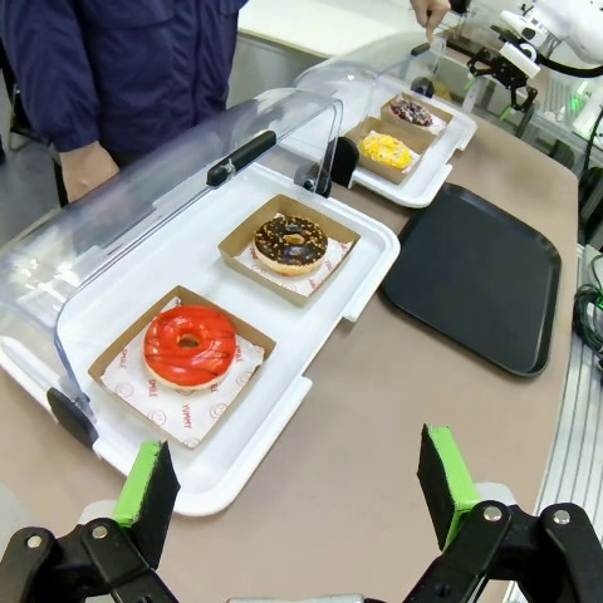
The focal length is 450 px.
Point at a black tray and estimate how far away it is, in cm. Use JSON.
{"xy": [474, 273], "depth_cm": 62.9}
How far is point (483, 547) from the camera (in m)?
0.083
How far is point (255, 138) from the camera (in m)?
0.414
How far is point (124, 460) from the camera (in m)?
0.377
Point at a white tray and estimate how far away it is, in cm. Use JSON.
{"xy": [214, 470], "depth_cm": 40.6}
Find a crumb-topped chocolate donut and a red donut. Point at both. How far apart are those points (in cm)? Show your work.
Crumb-topped chocolate donut: at (289, 244), depth ≈ 56.3 cm
Red donut: at (189, 346), depth ≈ 45.3 cm
Difference in the image plane ≈ 16.1 cm
Depth difference = 56.3 - 45.3 = 11.0 cm
Straight-line distance = √(difference in the image plane² + depth difference²) = √(16.1² + 11.0²) = 19.5 cm
